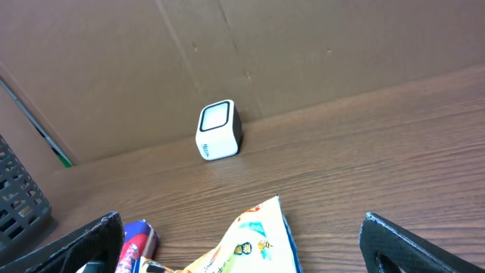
<question>how far forward must the claw go to be level with the scanner</question>
<answer>About 41.2 centimeters.</answer>
<question>State whether the scanner appears left or right of the gripper.</question>
<answer>Left, judging by the image.</answer>
